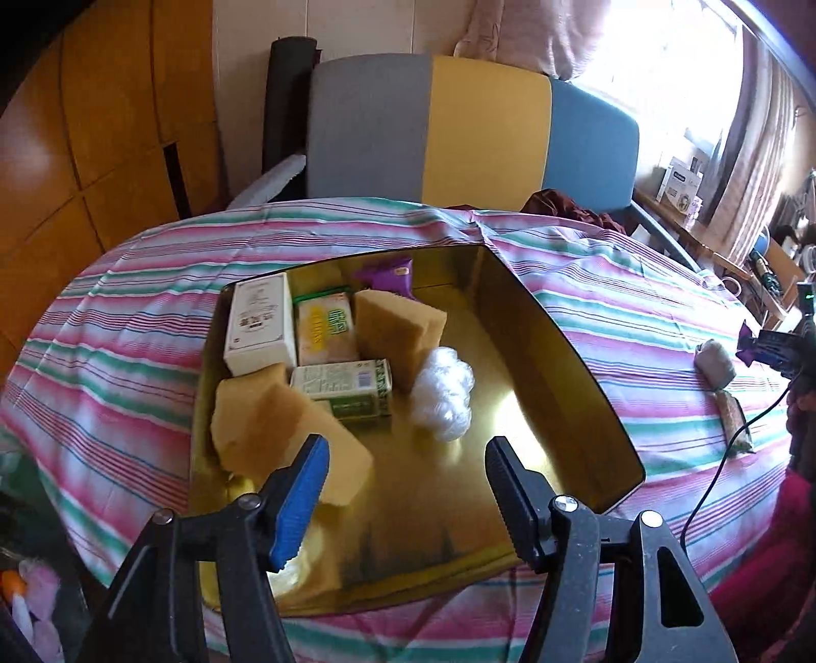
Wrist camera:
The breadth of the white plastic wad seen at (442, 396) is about 4.1 cm.
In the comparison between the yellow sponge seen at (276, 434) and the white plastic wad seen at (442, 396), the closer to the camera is the yellow sponge.
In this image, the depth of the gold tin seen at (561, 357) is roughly 23.3 cm.
